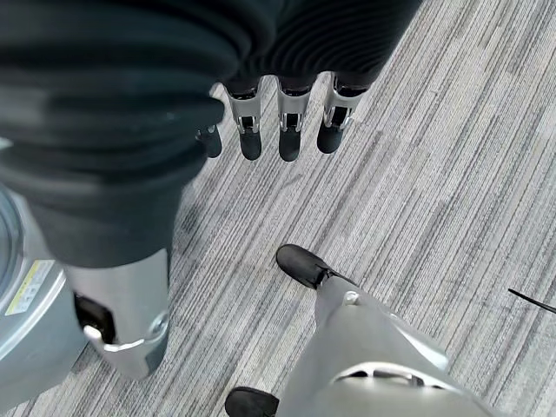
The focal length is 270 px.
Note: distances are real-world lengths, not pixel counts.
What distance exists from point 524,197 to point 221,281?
663 millimetres

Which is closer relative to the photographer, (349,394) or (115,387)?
(349,394)

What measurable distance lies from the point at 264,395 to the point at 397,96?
2.285 ft

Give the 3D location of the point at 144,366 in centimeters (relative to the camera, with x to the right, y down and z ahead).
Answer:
(-4.1, 5.0, 9.5)

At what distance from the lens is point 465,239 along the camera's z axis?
0.578 m

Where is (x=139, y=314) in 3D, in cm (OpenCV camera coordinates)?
(-3.5, 2.6, 7.7)

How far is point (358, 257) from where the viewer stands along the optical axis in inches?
23.04

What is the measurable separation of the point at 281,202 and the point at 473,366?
1.689ft

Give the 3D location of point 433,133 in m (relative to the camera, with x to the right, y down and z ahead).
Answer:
(0.366, -0.190, 0.600)

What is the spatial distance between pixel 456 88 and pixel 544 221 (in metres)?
0.334

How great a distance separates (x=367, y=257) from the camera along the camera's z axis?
58.5 centimetres

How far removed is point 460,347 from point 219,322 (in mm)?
500

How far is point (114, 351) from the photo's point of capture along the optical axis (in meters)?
0.082

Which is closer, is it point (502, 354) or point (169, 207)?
point (169, 207)

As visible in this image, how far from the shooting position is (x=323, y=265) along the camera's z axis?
569 mm

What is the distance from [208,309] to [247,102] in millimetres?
531

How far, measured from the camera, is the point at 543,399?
0.545 m

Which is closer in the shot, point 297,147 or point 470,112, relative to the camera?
point 297,147

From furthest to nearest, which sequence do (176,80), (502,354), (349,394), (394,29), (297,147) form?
(502,354) → (297,147) → (349,394) → (394,29) → (176,80)

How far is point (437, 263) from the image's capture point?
578 millimetres

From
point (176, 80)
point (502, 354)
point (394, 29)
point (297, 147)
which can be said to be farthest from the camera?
point (502, 354)

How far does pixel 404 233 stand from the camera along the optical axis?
0.585 m

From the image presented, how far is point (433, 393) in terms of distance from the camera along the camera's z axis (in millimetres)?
104
